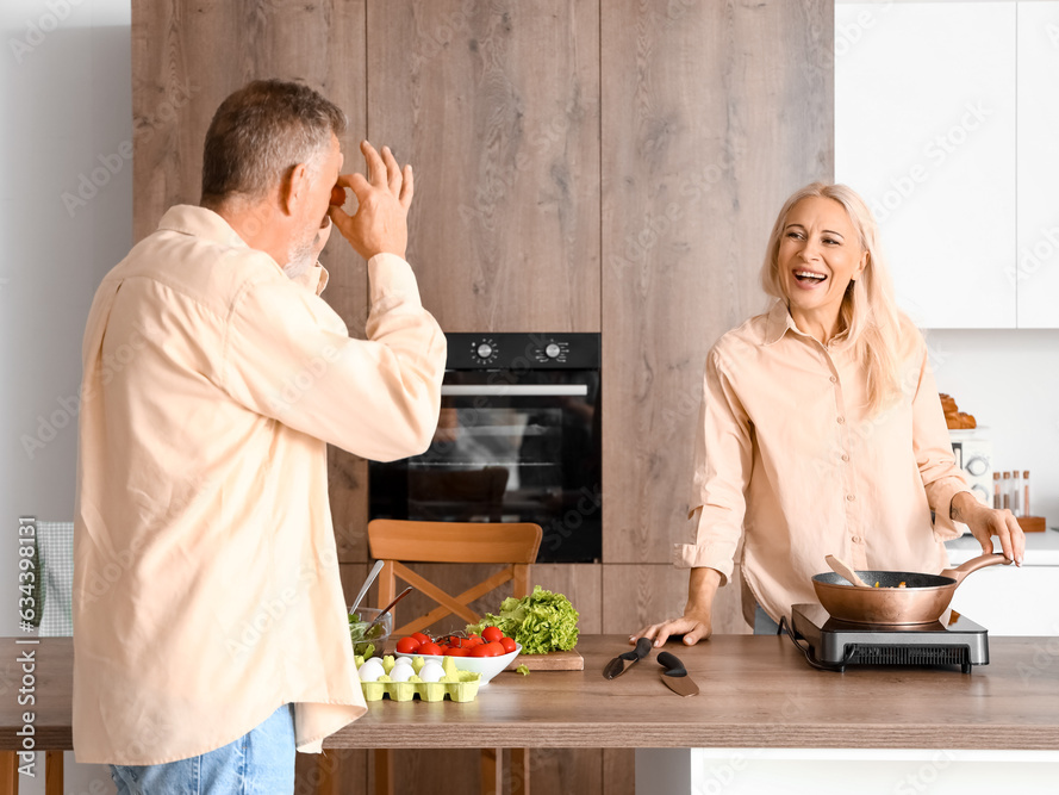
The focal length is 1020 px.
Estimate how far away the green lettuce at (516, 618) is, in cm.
170.3
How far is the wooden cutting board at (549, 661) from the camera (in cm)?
165.6
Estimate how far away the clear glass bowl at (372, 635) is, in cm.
169.6
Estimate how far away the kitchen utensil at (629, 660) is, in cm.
167.2
